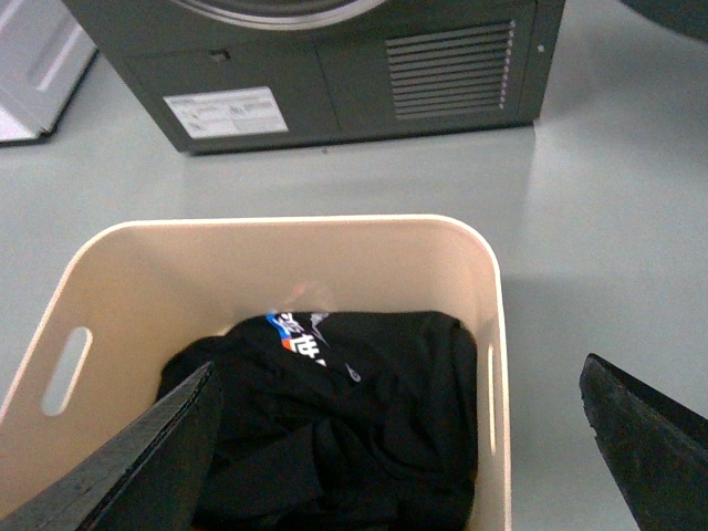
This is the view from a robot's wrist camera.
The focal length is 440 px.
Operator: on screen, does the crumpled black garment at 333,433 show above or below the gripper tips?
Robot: below
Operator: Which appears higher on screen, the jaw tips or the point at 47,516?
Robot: the jaw tips
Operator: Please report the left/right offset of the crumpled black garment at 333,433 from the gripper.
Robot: left 28 millimeters
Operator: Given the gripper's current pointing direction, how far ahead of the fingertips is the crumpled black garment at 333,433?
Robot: 207 millimeters
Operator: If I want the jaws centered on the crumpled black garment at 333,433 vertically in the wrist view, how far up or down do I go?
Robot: down 271 millimeters
